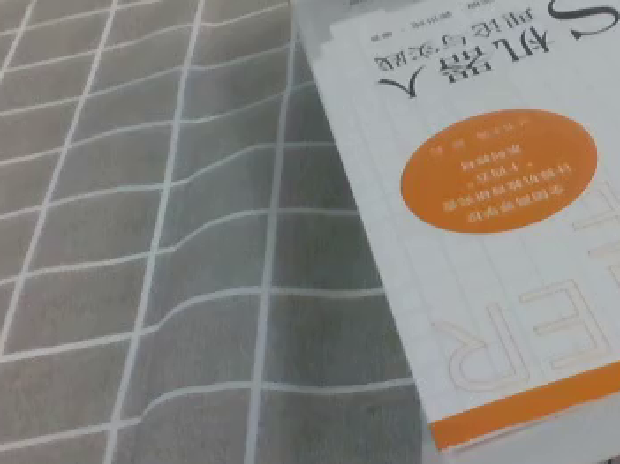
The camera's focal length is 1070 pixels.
Give me the range from the camera to point (112, 299).
Options: 36 cm | 19 cm
Answer:
36 cm
Give me the range from the camera to point (596, 13).
Options: 4 cm | 32 cm | 8 cm | 16 cm
Answer:
32 cm
Give me the range from the camera to point (536, 90).
Options: 30 cm | 48 cm | 18 cm | 79 cm
Answer:
30 cm
Give me the range from the camera to point (499, 343).
Options: 51 cm | 23 cm | 110 cm | 11 cm
Answer:
23 cm
Give me the range from the camera to point (499, 299).
Options: 5 cm | 9 cm | 24 cm | 15 cm
Answer:
24 cm
Give me the range from the camera to point (481, 443).
Options: 13 cm | 22 cm
Answer:
22 cm
Compute the depth of point (175, 43) in camera coordinates.
Options: 48 cm | 32 cm
Answer:
48 cm
